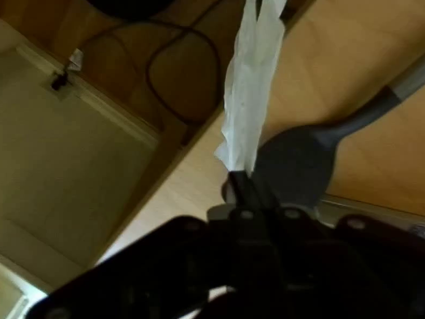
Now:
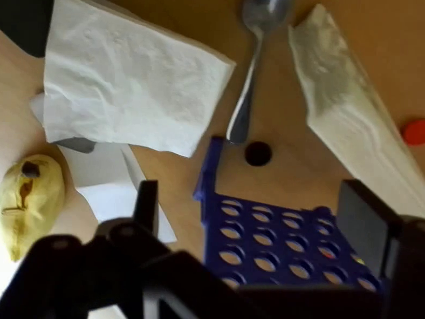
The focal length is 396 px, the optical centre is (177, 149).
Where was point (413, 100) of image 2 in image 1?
out of view
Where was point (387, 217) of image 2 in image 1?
on the gripper
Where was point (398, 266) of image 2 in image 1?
on the gripper
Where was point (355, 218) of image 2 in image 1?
on the gripper
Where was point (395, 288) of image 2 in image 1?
on the gripper
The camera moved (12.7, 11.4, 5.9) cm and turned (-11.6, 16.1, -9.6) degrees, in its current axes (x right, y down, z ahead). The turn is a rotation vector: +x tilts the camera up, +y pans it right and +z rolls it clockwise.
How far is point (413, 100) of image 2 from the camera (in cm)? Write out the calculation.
Match in image 1: out of view, so can't triangulate
Depth by eye ≈ 40.6 cm
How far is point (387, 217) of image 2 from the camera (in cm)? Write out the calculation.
Match in image 1: it moves with the camera, so can't triangulate
Depth by eye ≈ 13.0 cm
